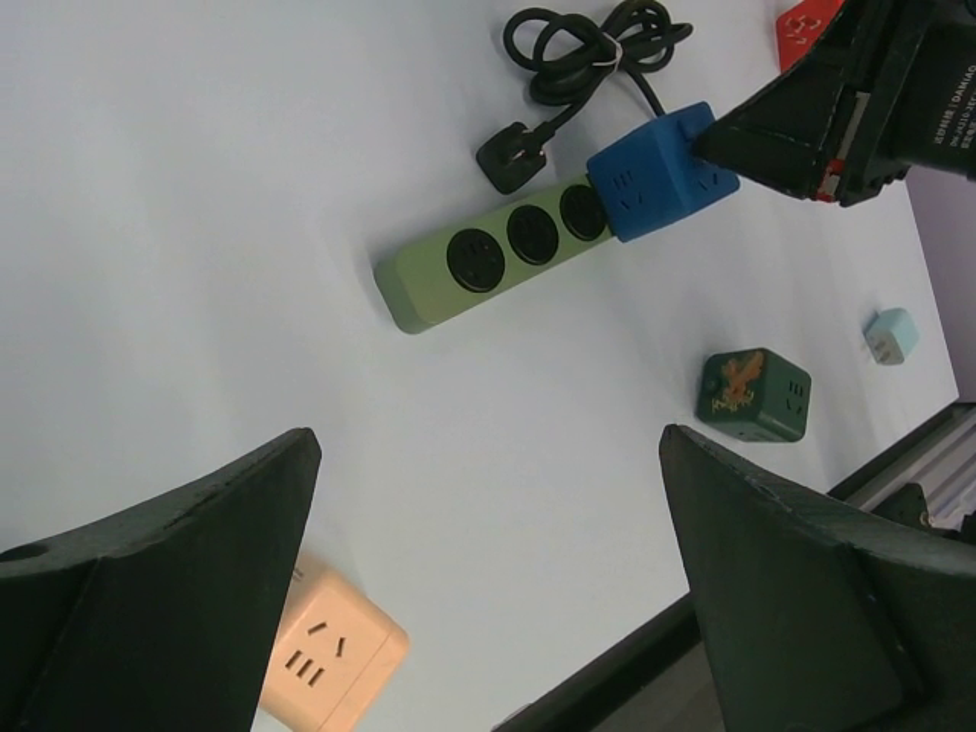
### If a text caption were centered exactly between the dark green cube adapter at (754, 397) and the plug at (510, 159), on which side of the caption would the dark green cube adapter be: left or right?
Right

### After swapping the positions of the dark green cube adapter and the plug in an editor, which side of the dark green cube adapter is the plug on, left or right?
Right

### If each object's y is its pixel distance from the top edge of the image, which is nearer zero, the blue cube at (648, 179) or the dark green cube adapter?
The blue cube

